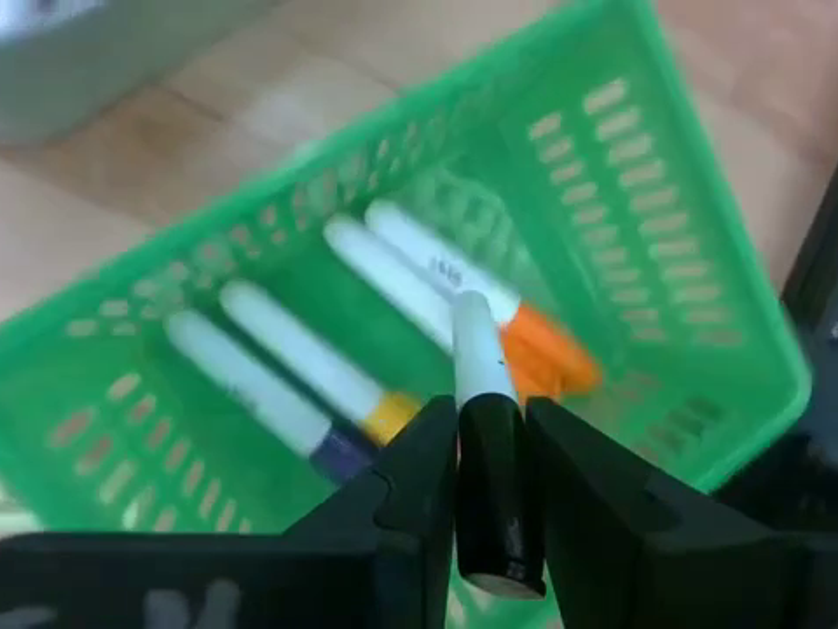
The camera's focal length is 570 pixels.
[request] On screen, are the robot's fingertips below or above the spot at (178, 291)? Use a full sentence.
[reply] In the image, the robot's fingertips are below the spot at (178, 291).
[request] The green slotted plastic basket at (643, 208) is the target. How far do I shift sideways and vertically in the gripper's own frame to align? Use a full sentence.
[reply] The alignment correction needed for the green slotted plastic basket at (643, 208) in the tool frame is 43 millimetres to the right and 30 millimetres up.
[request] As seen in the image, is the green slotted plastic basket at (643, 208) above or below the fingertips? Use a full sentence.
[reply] In the image, the green slotted plastic basket at (643, 208) is above the fingertips.
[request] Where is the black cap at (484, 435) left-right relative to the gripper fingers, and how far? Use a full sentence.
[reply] Seen from the wrist camera, the black cap at (484, 435) is offset from the fingertips by 3 millimetres to the left.
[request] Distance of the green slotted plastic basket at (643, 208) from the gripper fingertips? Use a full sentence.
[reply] The green slotted plastic basket at (643, 208) lies roughly 75 millimetres from the fingertips.
